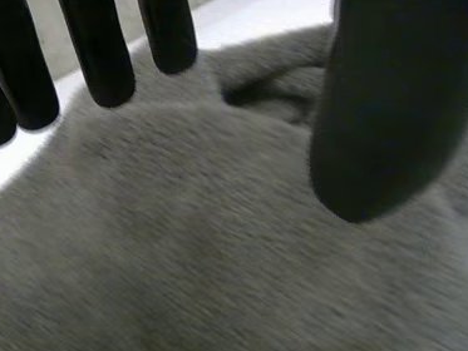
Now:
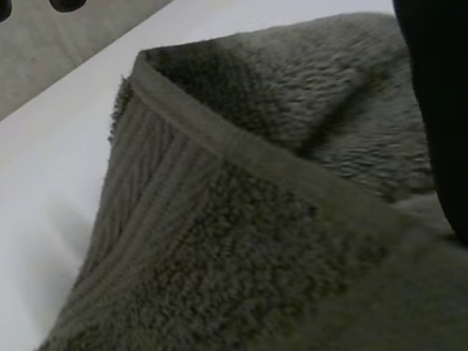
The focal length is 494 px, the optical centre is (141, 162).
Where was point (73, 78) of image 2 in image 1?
out of view
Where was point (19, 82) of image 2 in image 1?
out of view
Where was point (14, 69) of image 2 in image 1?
out of view
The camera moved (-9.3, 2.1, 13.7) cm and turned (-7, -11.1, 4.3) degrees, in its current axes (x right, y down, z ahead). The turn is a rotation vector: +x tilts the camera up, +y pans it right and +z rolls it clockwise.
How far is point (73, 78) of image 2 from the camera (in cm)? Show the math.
Match in image 1: out of view, so can't triangulate
Depth by eye ≈ 57.6 cm
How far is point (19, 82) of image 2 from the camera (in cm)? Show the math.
Match in image 1: out of view, so can't triangulate
Depth by eye ≈ 57.8 cm
